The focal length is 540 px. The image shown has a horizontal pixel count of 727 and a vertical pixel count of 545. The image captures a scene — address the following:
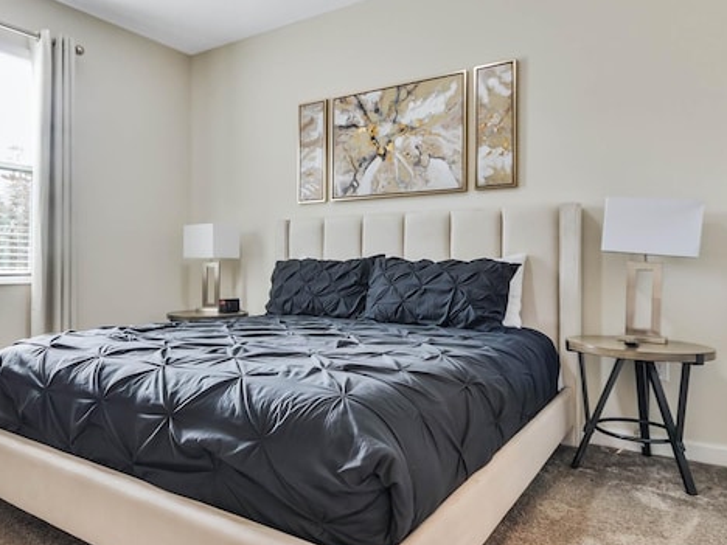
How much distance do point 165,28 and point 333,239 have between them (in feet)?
6.90

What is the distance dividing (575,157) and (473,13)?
1073 millimetres

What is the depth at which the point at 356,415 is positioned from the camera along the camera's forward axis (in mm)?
1191

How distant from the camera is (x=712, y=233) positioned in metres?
2.64

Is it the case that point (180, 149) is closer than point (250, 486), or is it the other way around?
point (250, 486)

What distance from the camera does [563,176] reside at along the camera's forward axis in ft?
9.79

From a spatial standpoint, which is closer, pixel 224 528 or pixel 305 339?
pixel 224 528

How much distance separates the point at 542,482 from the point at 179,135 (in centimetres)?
368

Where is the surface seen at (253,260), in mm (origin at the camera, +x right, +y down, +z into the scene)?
(-847, -96, 4091)

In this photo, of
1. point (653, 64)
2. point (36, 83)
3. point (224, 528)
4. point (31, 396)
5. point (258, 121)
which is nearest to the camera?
point (224, 528)

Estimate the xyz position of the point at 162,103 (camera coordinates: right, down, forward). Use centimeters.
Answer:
(-163, -137, 423)

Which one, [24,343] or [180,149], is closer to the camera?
[24,343]

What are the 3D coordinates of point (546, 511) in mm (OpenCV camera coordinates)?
(668, 883, 2053)

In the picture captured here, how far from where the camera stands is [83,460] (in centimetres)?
158

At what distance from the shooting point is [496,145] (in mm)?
3138

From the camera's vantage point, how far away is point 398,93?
345 centimetres

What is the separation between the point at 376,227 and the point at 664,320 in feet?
5.31

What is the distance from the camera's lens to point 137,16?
3722 millimetres

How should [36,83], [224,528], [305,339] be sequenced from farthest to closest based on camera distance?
[36,83]
[305,339]
[224,528]

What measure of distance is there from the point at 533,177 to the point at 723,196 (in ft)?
2.82

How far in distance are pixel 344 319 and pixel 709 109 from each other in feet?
6.67

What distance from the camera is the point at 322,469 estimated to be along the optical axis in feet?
3.72

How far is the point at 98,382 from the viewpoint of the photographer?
156cm
